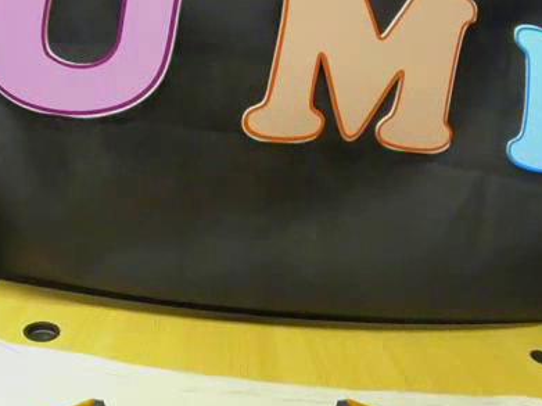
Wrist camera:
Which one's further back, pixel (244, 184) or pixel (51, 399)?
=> pixel (244, 184)
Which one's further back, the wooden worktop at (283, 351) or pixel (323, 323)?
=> pixel (323, 323)
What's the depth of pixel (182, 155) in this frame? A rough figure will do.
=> 0.54 meters
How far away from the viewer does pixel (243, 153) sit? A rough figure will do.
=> 0.55 meters
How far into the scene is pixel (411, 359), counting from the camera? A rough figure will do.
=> 0.61 meters
